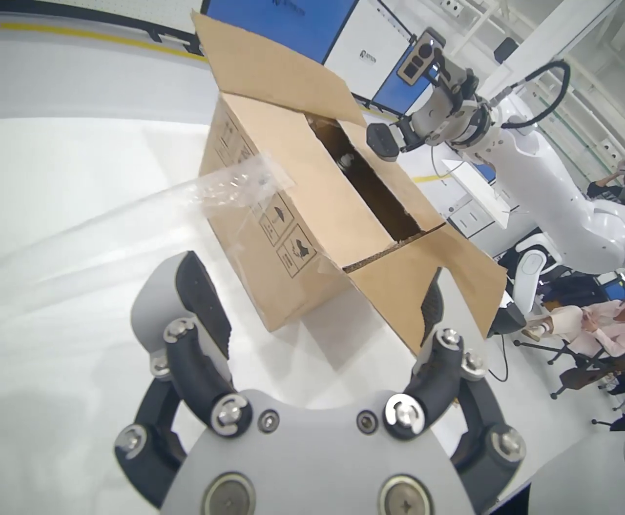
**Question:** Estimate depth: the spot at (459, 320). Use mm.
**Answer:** 90 millimeters

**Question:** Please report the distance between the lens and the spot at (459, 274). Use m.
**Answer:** 0.268 meters

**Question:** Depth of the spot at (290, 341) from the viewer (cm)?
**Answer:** 30.7 centimeters

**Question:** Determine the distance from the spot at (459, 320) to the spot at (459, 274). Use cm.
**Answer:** 20.8 centimeters

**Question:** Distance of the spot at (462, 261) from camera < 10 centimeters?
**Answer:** no

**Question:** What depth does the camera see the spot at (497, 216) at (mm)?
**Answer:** 1431 millimeters

